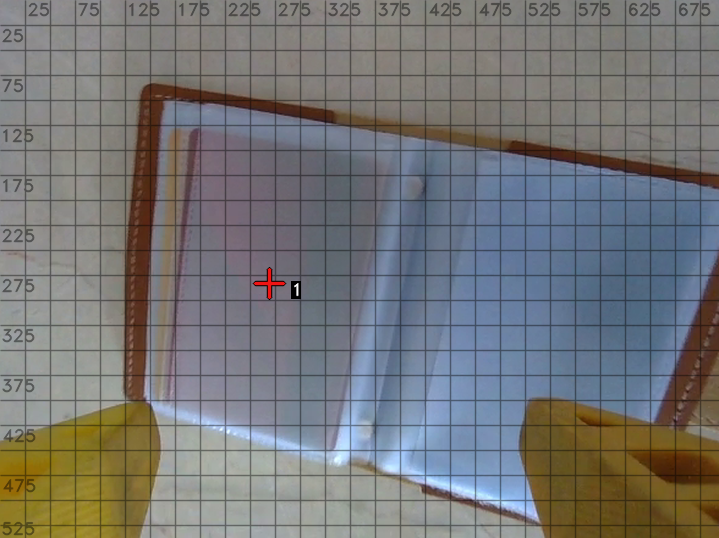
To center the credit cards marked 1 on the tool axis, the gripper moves 0.02 m to the left and 0.00 m up.
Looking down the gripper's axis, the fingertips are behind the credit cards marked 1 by 0.05 m.
